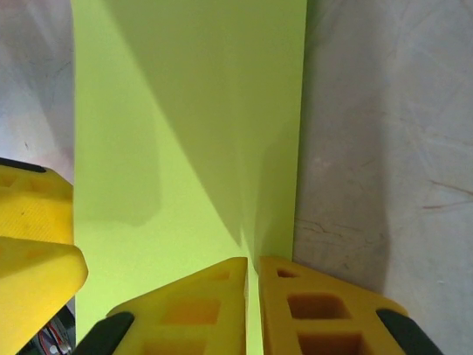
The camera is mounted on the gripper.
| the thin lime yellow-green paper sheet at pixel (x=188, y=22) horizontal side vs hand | Left. |
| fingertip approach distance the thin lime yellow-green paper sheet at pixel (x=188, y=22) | 0.023 meters. |
